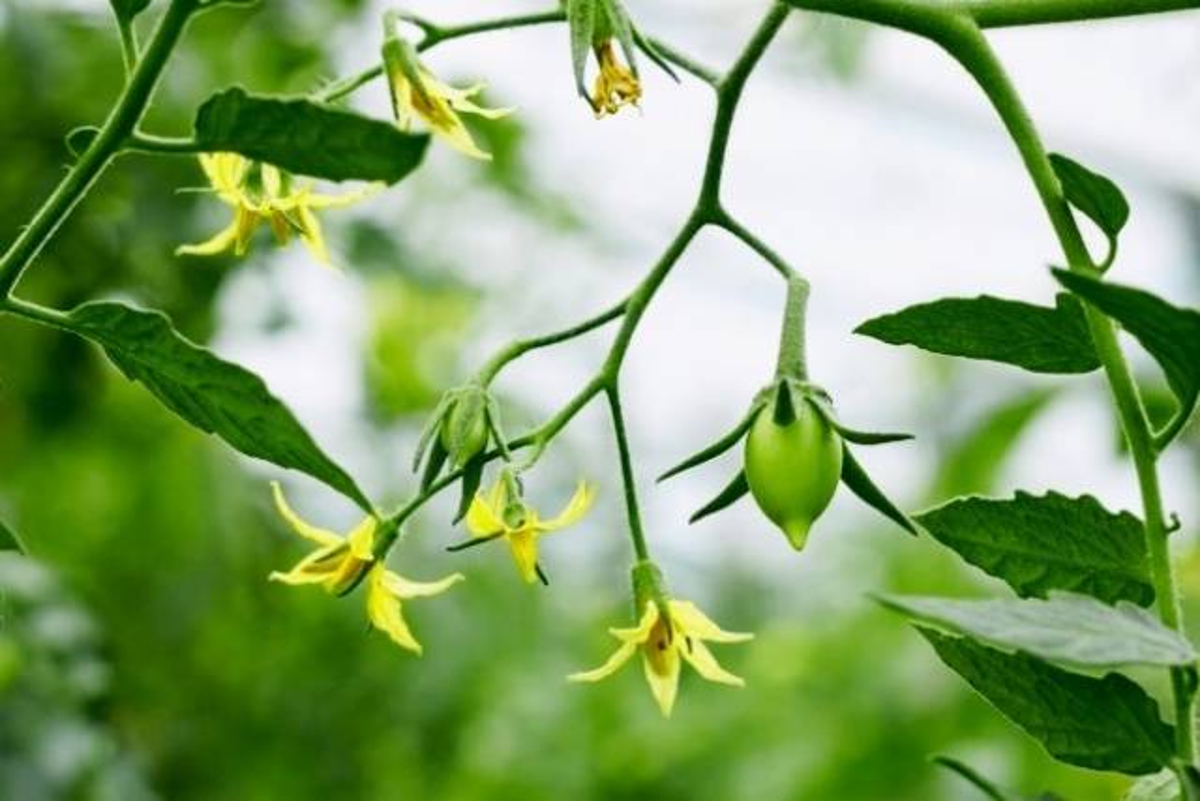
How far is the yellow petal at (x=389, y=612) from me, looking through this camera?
About 405 mm.
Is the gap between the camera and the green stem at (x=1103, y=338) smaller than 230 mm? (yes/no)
No.
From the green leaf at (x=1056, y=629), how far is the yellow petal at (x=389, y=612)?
About 104 mm.
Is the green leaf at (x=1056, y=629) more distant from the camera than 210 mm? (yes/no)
Yes.
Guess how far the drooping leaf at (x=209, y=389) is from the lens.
About 359 mm.
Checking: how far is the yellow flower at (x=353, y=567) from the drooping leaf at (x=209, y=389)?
About 57 mm.
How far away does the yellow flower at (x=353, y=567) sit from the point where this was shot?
About 410 mm.
